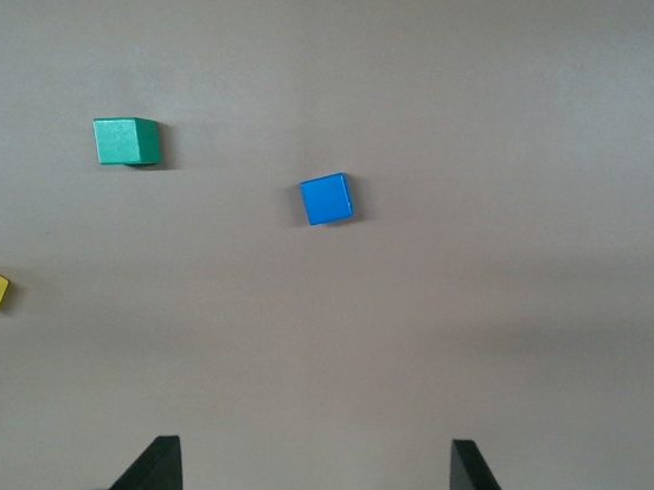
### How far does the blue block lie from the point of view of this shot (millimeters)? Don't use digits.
Five hundred twelve millimetres

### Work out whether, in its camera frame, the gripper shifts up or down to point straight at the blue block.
Up

